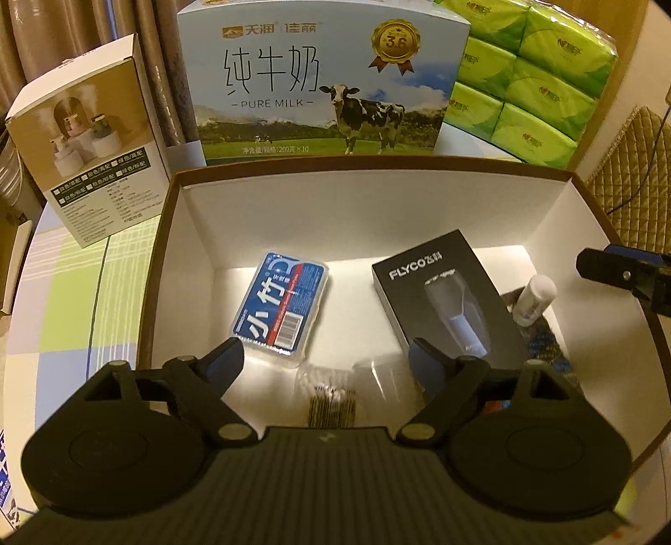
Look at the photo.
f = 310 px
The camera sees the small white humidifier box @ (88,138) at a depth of 7in.
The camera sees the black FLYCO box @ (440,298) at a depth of 8in.
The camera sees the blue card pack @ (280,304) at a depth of 8in.
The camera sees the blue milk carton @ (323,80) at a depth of 9in.
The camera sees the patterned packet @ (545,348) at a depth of 8in.
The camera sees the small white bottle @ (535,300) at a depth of 8in.
